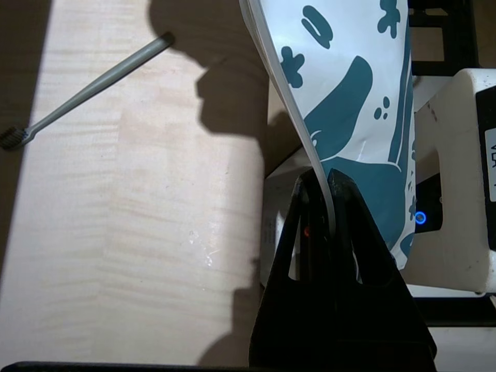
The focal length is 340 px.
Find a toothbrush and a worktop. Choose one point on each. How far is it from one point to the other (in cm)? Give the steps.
Toothbrush: at (82, 93), depth ≈ 29.9 cm
Worktop: at (119, 207), depth ≈ 29.0 cm
Difference across the image ≈ 10.9 cm
Depth difference = 29.9 − 29.0 = 0.9 cm
Straight-line distance = √(difference across the image² + depth difference²) = √(10.9² + 0.9²) = 10.9 cm
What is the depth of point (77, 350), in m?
0.27
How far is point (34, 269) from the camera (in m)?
0.28
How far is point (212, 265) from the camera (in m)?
0.29
